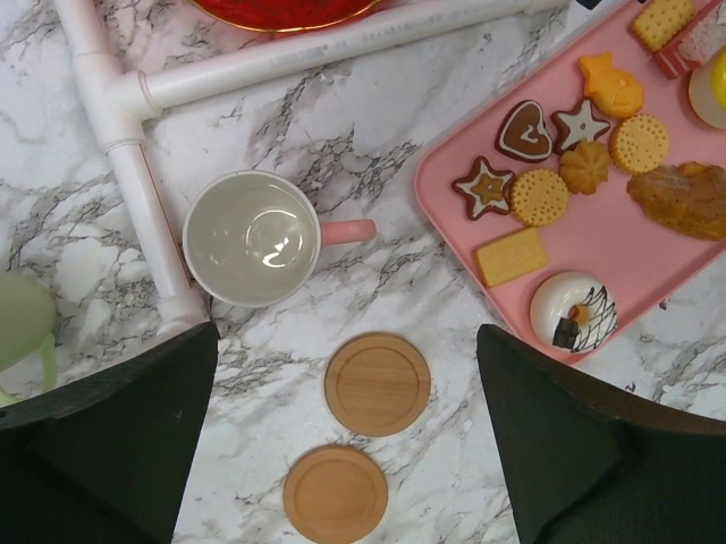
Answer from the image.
(1) Which edge of the image, right or left, is the pale green mug at x=26, y=303 closer to than the gripper is? Return JSON.
Solution: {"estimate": "left"}
(2) Which side of the photo is the pink tray at x=604, y=238 on, right or left? Return JSON.
Solution: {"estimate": "right"}
